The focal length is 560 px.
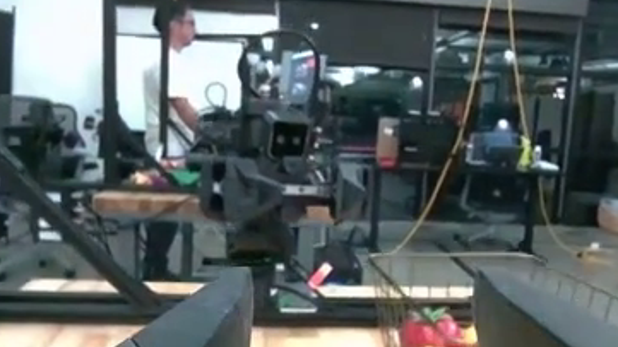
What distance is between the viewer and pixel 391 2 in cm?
356.2

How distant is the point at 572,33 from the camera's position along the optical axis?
3811 millimetres

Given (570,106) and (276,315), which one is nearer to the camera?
(276,315)

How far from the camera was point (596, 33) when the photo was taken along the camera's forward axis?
3.879 m

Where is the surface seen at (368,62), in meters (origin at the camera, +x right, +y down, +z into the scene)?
(0.380, -0.698, 3.564)

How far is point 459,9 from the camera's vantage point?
362.4 cm

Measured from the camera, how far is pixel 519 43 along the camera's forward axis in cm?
377.4

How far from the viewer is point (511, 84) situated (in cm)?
377.5

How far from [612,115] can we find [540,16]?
36.94 inches

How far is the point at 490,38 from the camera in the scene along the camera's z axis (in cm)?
370.9

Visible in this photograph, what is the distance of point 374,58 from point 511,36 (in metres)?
0.954

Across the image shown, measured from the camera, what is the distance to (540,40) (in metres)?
3.790

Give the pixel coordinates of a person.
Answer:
(177,53)

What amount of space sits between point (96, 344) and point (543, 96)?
3.747 m

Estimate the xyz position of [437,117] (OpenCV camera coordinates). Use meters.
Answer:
(0.823, -0.359, 3.586)

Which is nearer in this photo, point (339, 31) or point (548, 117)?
point (339, 31)

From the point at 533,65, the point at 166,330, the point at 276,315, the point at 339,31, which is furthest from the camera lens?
the point at 533,65
